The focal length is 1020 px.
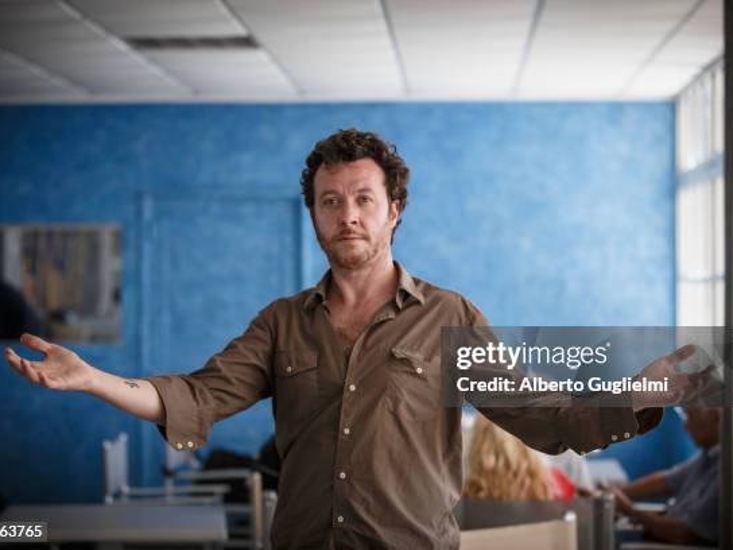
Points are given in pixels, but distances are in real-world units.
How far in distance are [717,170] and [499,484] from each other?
10.1 ft

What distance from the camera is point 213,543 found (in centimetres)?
448

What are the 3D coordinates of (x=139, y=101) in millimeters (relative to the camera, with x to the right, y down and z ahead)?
(-1598, -1218, 7188)

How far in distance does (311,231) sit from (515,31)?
252 cm

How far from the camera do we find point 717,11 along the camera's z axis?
471cm

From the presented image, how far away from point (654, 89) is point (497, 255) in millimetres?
1494

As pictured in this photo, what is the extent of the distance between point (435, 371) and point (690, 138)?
17.4 ft

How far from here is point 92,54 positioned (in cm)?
575

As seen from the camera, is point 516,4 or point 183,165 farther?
point 183,165

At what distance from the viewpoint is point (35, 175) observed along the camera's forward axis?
23.7ft

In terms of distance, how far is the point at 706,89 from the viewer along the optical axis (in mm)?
6184

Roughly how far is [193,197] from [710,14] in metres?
3.77

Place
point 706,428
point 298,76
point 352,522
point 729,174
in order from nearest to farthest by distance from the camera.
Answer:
point 352,522
point 729,174
point 706,428
point 298,76

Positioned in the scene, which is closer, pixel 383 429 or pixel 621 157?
pixel 383 429

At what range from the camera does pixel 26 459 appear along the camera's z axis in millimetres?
7230

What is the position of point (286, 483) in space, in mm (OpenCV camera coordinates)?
(-151, 392, 1922)

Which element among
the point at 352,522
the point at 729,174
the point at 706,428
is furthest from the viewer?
the point at 706,428

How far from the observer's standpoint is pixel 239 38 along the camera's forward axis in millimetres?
5371

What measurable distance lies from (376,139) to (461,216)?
5.07 meters

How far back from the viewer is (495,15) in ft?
15.7

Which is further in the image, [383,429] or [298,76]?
[298,76]

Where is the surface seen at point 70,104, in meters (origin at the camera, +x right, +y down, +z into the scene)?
(-2.09, -1.20, 7.21)

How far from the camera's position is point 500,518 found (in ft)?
11.6
